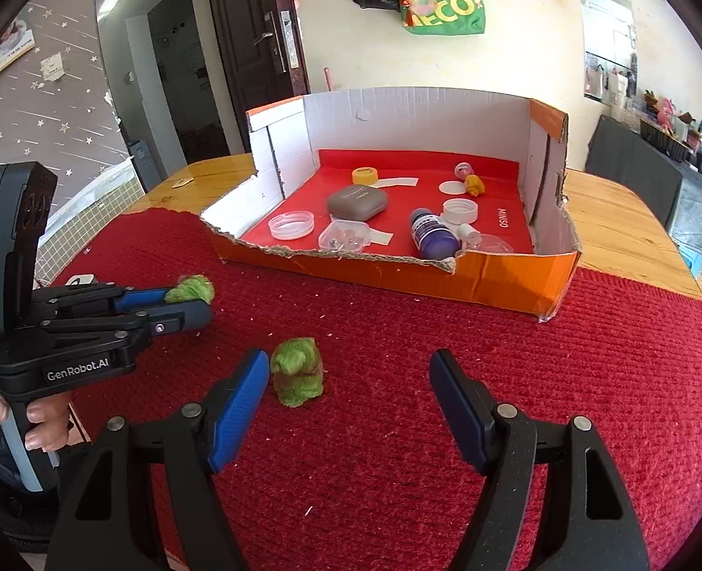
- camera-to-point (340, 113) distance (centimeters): 30.7
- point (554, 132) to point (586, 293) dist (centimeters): 12.2
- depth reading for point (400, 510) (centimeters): 9.5
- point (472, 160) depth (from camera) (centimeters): 28.7
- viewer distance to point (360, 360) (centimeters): 15.7
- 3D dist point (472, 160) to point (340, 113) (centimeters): 17.1
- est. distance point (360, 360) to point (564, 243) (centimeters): 14.8
